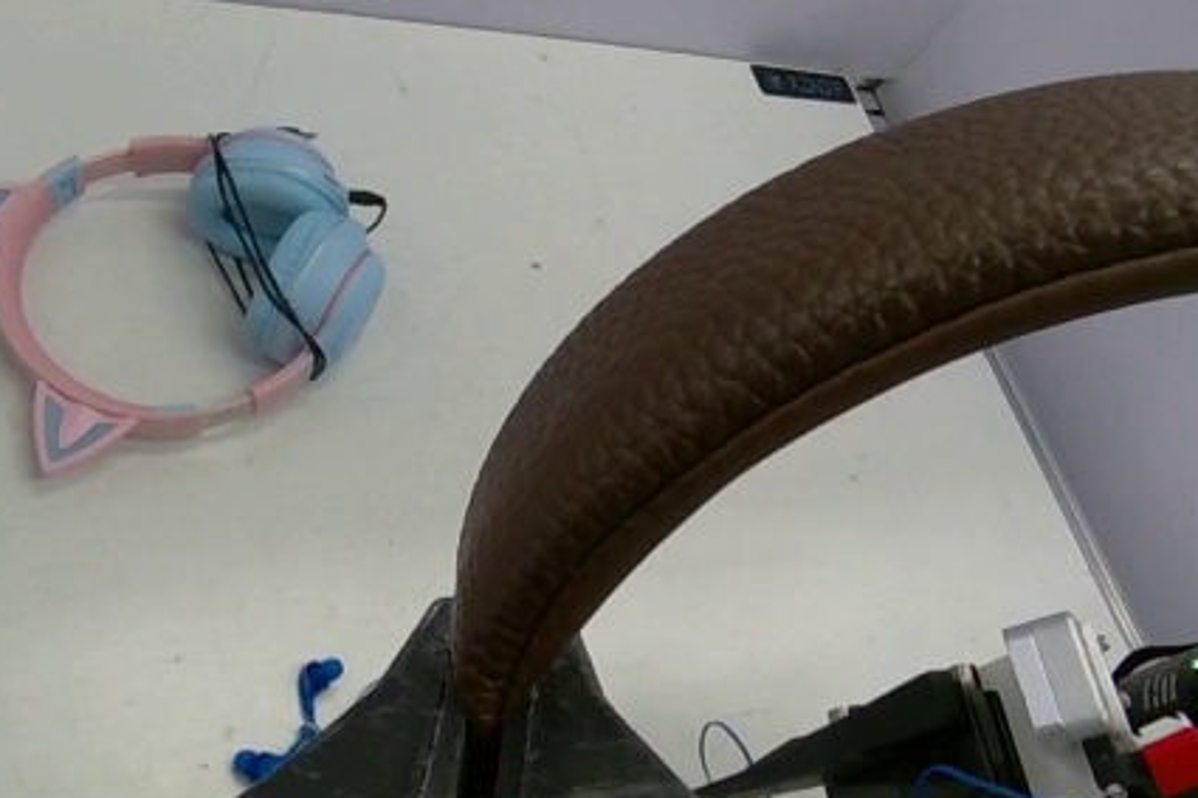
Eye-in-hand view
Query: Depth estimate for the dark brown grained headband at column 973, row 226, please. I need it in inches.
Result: 3.2
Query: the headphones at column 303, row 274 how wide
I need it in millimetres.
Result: 200
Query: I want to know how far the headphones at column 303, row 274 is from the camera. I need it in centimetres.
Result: 58.7
